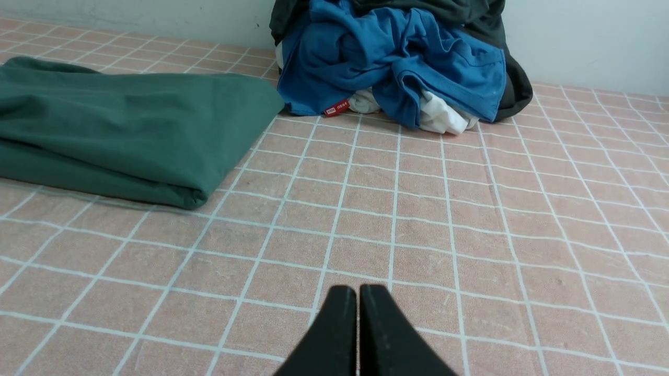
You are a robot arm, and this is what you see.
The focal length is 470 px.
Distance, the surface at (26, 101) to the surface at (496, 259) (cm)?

About 39.8 centimetres.

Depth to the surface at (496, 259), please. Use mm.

About 360 millimetres.

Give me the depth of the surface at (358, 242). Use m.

About 0.363 metres.

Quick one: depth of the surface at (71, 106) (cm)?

About 39.6 centimetres.

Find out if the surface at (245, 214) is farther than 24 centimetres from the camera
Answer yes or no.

Yes.

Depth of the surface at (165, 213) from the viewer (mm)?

About 370 millimetres.

